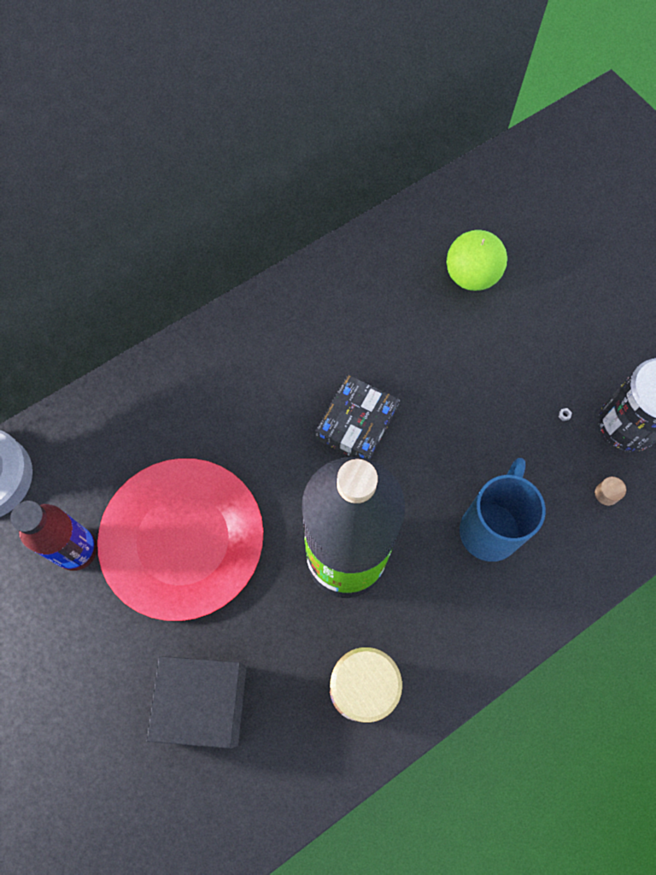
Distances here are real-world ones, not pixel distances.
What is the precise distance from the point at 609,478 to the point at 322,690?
15.97 inches

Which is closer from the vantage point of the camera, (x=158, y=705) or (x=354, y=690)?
(x=354, y=690)

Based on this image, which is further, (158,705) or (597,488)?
(597,488)

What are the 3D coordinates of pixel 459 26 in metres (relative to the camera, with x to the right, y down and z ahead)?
(0.190, -0.593, 1.085)

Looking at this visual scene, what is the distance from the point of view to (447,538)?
0.87 m

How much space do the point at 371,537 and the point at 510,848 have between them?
101.4 centimetres

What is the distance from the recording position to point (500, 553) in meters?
0.82

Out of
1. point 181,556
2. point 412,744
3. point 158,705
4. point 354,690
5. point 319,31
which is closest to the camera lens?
point 354,690

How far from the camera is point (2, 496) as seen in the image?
847mm

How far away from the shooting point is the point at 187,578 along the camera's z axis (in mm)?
847

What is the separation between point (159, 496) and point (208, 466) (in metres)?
0.07

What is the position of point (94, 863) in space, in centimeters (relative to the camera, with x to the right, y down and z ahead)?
(-23.3, 42.5, 75.2)

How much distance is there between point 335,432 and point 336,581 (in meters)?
0.20

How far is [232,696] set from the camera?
2.437 ft

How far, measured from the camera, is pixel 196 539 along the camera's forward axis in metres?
0.86

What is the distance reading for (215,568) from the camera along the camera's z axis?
0.85m

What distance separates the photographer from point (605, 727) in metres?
1.41
